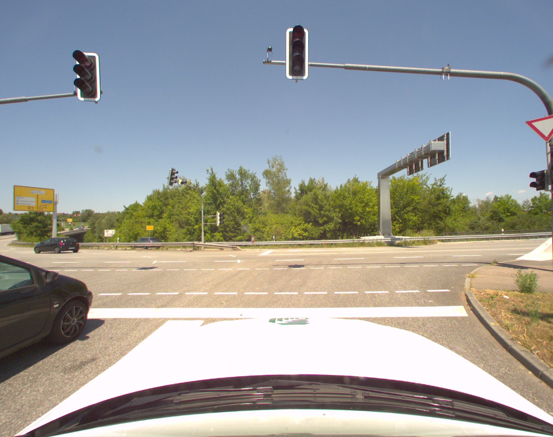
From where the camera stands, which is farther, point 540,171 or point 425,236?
point 425,236

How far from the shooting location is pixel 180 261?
43.4ft

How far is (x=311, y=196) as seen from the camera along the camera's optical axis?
30.7m

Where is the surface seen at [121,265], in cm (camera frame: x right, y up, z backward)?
(-714, -216, -1174)

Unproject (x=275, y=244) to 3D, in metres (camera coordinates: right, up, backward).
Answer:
(-0.09, -2.84, -27.15)

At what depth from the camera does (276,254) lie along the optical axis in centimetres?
1591

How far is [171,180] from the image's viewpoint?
63.9 ft

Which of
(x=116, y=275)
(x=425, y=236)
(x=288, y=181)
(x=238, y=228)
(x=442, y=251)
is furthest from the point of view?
(x=288, y=181)

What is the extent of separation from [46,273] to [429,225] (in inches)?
1455

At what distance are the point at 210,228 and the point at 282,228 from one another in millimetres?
9291

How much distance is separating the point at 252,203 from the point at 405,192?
67.0 ft

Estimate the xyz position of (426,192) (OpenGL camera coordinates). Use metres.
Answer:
(18.96, 3.26, -30.67)

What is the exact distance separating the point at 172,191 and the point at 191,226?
14547 mm

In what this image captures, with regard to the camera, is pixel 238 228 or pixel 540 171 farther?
pixel 238 228

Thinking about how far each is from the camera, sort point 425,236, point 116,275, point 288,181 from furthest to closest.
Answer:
point 288,181
point 425,236
point 116,275

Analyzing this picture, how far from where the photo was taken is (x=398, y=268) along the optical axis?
850 cm

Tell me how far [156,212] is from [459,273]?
4251cm

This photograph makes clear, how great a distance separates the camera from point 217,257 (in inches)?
580

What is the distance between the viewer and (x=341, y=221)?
28.9m

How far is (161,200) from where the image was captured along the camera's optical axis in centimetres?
4504

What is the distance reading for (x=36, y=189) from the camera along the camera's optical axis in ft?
124

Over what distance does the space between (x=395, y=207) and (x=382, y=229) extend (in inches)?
314

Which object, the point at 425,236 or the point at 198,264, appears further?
the point at 425,236
